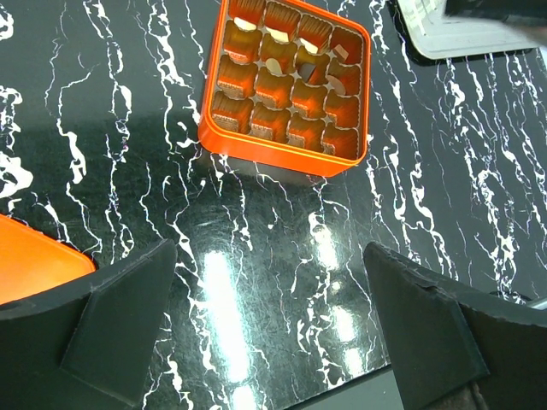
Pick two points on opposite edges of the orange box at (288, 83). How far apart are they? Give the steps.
True size ≈ 18.7 cm
Edge pixels: (208, 71), (369, 97)
Size in pixels = sqrt((369 - 208)^2 + (97 - 71)^2) = 163 px
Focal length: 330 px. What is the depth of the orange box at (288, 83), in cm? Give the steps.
Depth = focal length * true size / size in pixels = 330 * 18.7 / 163 = 37.9 cm
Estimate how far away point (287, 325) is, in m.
0.372
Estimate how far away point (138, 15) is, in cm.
37.1
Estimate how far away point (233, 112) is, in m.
0.376
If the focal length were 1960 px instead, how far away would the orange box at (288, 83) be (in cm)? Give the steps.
Depth = focal length * true size / size in pixels = 1960 * 18.7 / 163 = 224.9 cm
